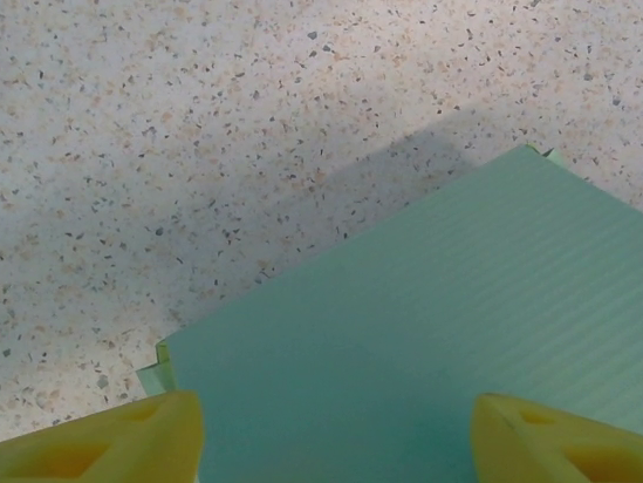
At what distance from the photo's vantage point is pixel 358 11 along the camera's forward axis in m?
0.209

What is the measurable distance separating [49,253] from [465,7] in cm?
21.3

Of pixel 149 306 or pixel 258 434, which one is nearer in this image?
pixel 258 434

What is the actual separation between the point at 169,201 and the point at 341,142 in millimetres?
77

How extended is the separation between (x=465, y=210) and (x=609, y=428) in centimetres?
8.8

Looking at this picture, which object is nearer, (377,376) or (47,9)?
(377,376)

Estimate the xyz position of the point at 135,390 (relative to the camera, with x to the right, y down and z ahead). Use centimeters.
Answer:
(-7.3, 5.9, 17.9)

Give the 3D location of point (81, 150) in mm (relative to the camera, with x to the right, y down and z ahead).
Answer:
(-101, -38, 192)

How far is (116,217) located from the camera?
0.189m

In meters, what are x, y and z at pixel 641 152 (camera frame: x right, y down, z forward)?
(0.147, -0.041, 0.206)

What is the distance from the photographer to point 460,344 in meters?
0.119

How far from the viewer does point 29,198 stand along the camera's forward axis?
0.188 meters

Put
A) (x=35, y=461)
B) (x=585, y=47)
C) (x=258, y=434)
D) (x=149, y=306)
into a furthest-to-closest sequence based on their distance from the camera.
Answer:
(x=585, y=47)
(x=149, y=306)
(x=258, y=434)
(x=35, y=461)

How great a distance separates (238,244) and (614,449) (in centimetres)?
14.9

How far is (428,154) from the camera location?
200 mm

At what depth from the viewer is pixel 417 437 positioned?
0.105 metres

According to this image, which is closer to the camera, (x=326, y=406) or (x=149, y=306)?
(x=326, y=406)

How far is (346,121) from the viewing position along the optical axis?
0.659ft

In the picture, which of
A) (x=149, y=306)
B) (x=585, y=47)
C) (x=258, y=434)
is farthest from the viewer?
(x=585, y=47)

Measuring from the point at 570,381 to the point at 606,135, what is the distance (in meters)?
0.147

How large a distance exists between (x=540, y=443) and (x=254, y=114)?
0.554 feet

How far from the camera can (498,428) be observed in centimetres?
7.8

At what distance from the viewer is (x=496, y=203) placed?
14.9 centimetres
